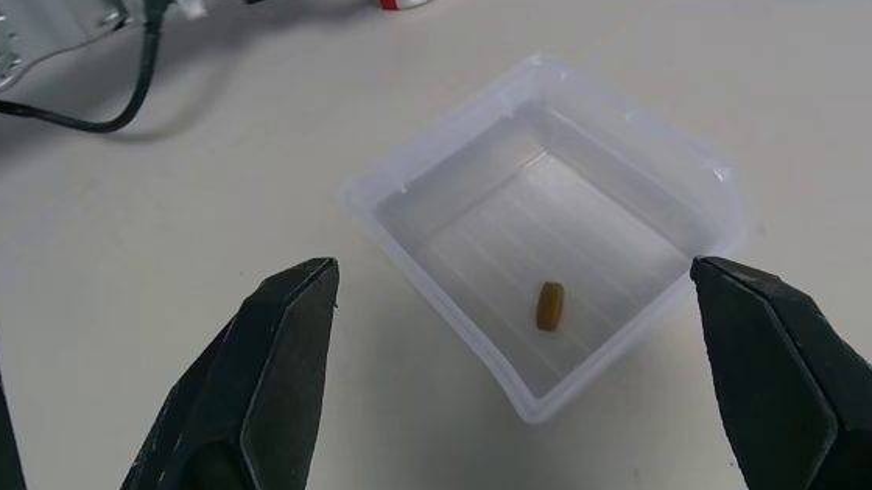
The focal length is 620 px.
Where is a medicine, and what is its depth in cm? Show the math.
Position in the image: (550, 305)
Opposite edges: (547, 330), (552, 282)
Size in pixels = √((552 − 547)² + (330 − 282)²) = 48 px
Physical size ≈ 1.9 cm
Depth = focal length × physical size ÷ size in pixels = 620 × 1.9 ÷ 48 = 24.5 cm
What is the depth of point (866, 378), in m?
0.08
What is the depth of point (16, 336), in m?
0.30
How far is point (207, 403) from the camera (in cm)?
8.0
